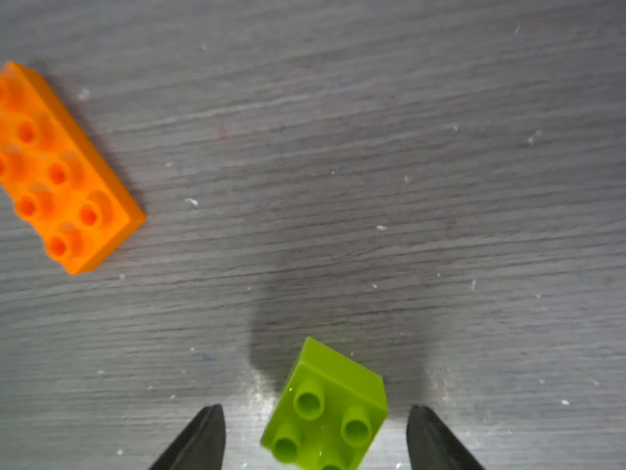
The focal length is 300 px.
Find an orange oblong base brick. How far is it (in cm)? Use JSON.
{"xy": [18, 127], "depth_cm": 9.7}
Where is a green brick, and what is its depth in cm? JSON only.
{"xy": [329, 413], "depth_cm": 9.1}
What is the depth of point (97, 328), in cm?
12.0
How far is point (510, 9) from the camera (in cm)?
9.1
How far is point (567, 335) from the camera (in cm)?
10.0
